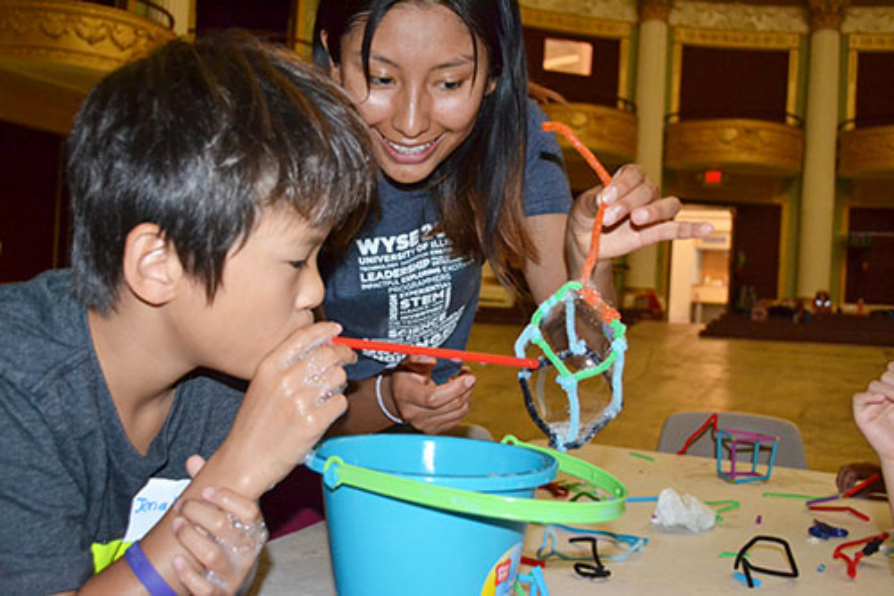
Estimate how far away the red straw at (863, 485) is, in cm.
145.9
